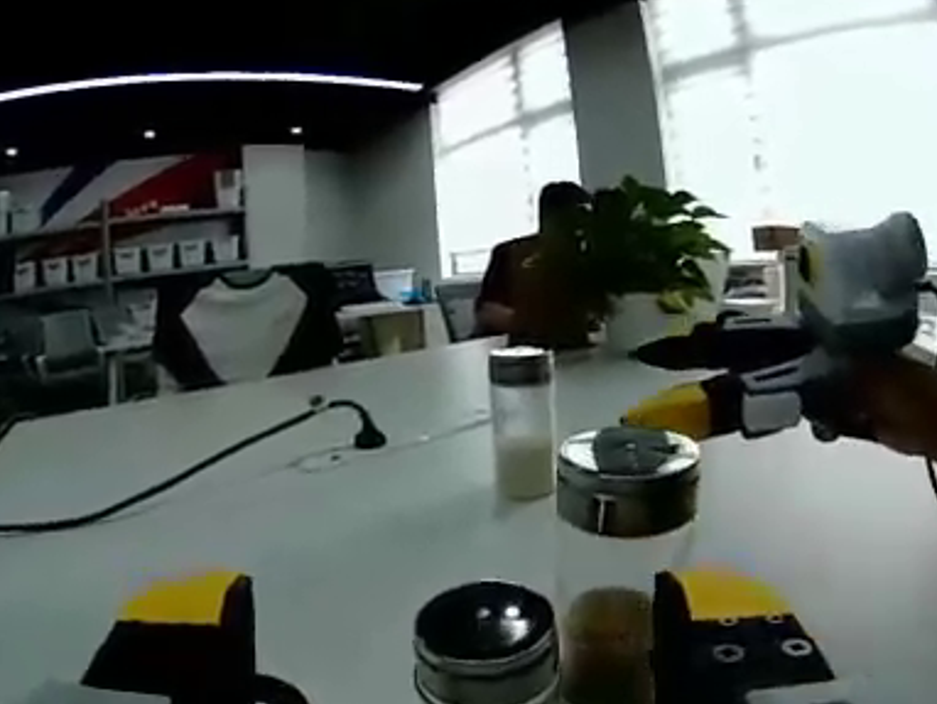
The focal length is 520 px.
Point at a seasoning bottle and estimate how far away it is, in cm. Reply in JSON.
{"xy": [486, 631], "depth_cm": 13.5}
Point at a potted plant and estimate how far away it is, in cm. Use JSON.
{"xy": [651, 258], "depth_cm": 95.5}
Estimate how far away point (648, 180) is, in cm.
265.3
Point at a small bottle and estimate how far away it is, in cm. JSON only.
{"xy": [521, 369], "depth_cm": 40.4}
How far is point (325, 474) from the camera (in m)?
0.509
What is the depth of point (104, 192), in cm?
401.5
